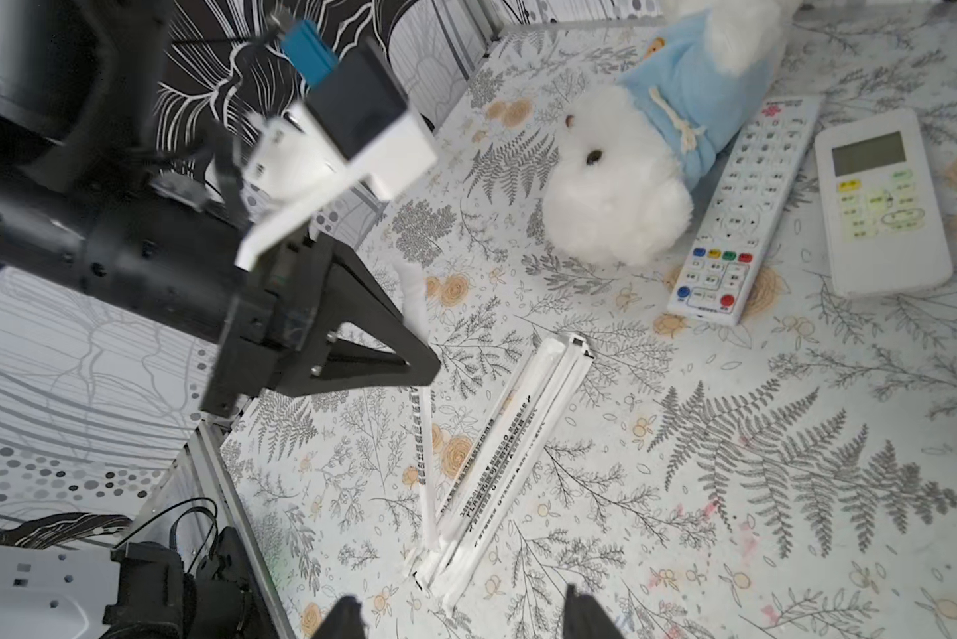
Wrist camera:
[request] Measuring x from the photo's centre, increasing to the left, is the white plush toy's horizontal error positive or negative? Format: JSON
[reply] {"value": "negative"}
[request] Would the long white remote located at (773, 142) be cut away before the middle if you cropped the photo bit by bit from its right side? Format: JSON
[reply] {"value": "yes"}
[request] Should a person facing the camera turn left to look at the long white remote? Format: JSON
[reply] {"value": "yes"}
